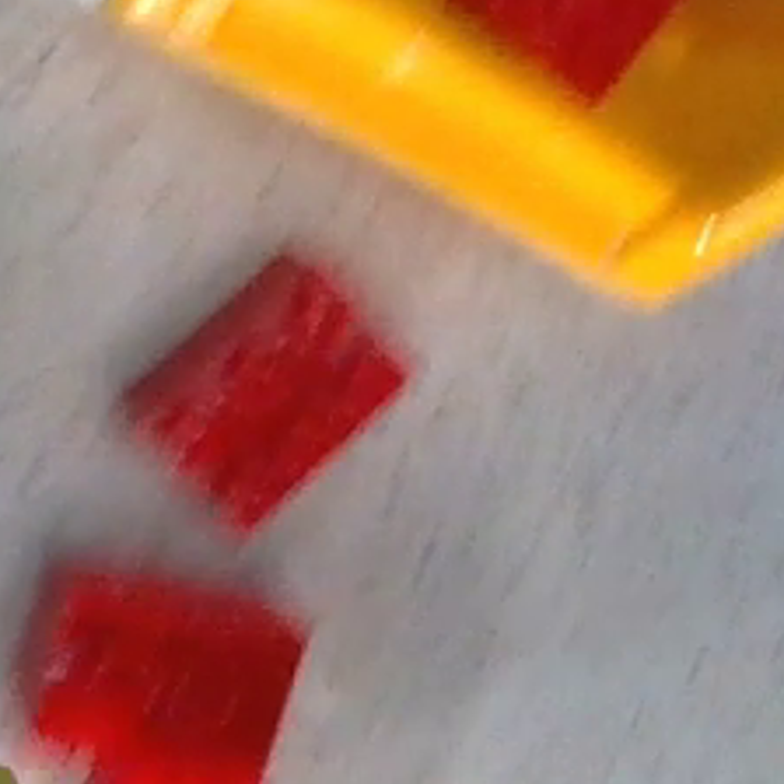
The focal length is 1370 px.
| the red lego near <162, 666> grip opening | 3 cm |
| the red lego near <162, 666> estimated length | 5 cm |
